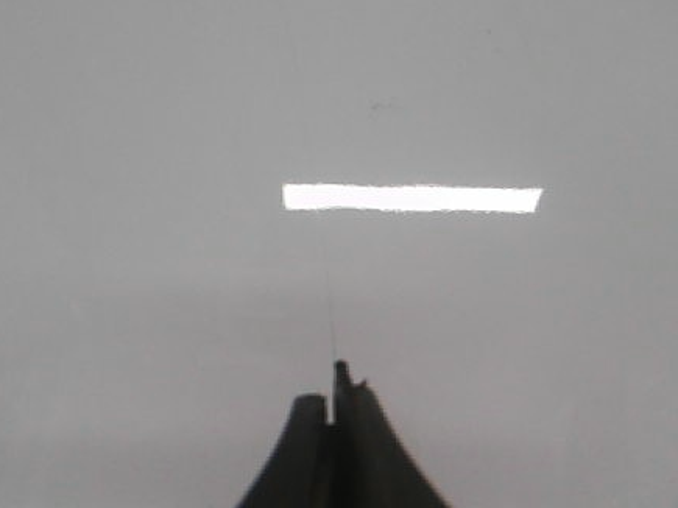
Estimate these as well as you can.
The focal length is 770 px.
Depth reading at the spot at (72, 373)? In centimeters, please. 32 centimeters
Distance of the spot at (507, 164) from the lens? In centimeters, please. 32 centimeters
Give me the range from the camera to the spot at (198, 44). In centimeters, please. 32 centimeters
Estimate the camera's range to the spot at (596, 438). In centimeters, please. 32 centimeters
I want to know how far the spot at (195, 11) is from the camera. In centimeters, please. 32 centimeters
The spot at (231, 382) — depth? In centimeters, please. 32 centimeters
